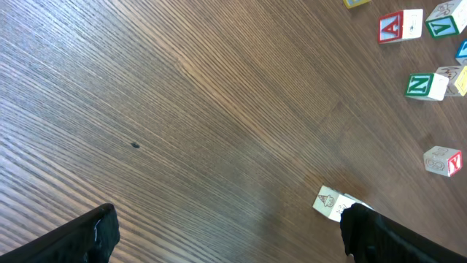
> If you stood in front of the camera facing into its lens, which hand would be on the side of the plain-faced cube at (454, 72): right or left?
Left
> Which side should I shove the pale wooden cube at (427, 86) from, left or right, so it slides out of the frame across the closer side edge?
Left
